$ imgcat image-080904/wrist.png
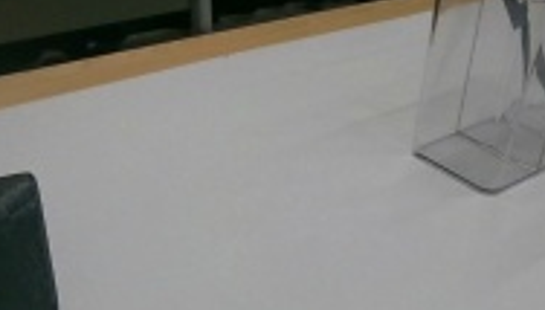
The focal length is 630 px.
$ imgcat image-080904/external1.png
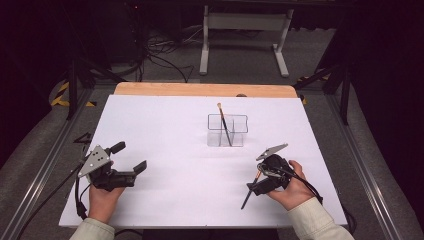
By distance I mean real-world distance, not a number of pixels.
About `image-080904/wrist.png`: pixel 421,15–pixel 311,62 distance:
170 millimetres
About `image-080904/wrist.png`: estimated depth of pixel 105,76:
502 millimetres
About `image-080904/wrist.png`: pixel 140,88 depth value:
440 millimetres
